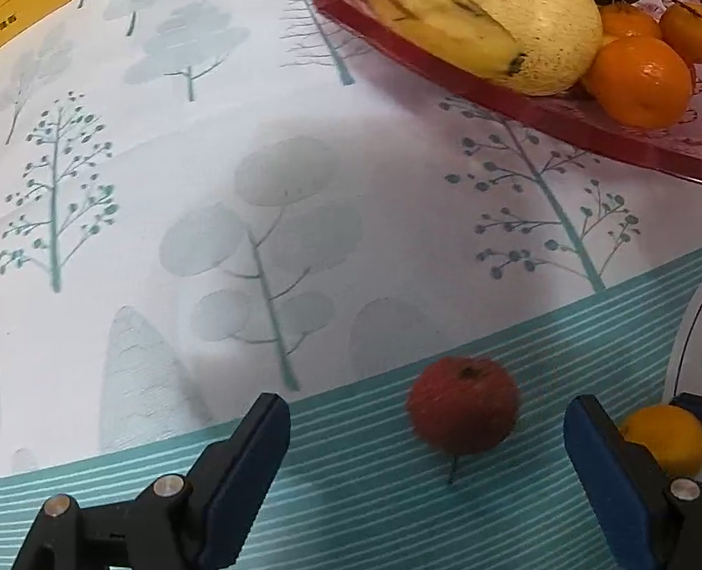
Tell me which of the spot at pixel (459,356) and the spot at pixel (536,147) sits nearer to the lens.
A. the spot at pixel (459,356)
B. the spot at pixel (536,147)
A. the spot at pixel (459,356)
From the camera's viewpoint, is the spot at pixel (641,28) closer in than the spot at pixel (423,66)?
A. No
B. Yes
A. No
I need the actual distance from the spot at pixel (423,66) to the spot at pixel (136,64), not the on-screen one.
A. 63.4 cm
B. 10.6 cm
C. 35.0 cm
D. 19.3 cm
D. 19.3 cm
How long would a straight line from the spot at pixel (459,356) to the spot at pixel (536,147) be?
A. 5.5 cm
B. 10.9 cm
B. 10.9 cm
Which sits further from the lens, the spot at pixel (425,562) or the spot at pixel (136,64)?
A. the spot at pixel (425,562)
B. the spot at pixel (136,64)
B. the spot at pixel (136,64)
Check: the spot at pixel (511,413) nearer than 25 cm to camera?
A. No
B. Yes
B. Yes
